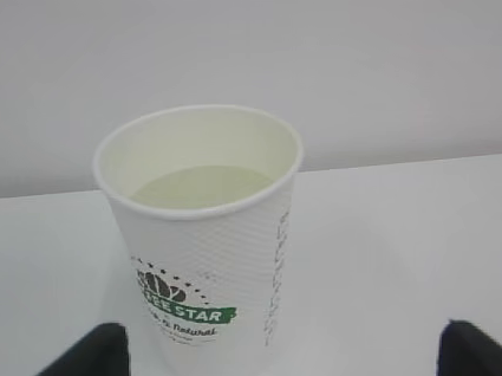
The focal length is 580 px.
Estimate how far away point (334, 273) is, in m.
0.346
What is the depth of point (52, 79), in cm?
37.8
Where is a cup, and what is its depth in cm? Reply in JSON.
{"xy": [203, 257], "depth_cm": 21.5}
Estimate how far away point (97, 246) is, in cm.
37.1
